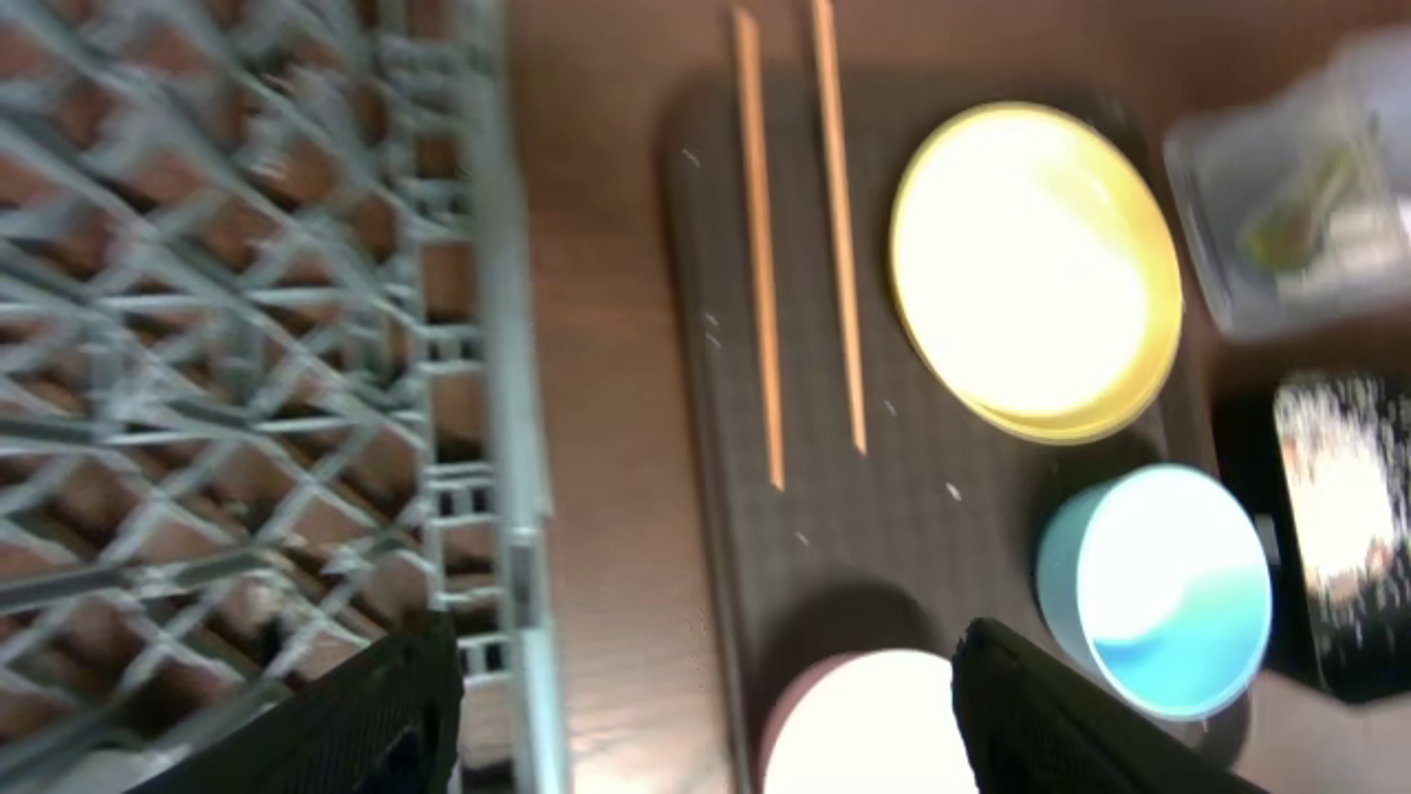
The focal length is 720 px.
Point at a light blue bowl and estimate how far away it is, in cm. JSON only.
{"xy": [1154, 570], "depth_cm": 40.3}
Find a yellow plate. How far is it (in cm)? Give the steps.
Position in the image: (1037, 272)
Edge pixels: (1037, 106), (1037, 440)
Size in pixels = 440 − 106 = 334 px
Real size ≈ 18.8 cm
Distance = focal length × real size / size in pixels = 720 × 18.8 / 334 = 40.5 cm
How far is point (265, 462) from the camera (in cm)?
29.4
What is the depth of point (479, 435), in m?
0.319
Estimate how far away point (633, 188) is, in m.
0.358
